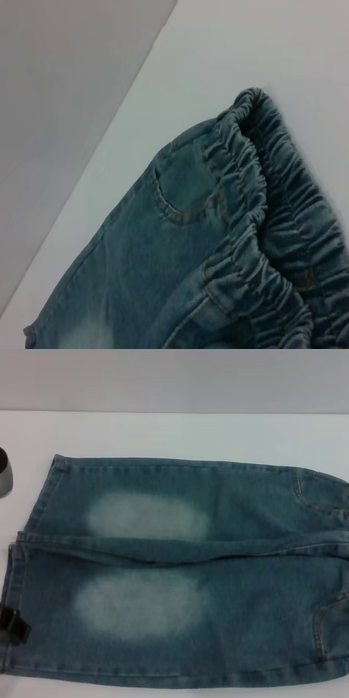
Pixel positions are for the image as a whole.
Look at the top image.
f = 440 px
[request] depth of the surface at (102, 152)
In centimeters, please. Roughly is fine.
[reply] Somewhere near 50cm.
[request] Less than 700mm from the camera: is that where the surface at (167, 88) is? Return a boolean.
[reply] true
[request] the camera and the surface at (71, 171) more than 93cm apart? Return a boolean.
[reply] false
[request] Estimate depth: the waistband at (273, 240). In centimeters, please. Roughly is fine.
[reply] About 23cm.
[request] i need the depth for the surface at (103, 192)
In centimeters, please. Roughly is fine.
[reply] It's roughly 48cm from the lens.
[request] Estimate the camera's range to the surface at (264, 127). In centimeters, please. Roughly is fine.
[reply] Looks like 27cm.
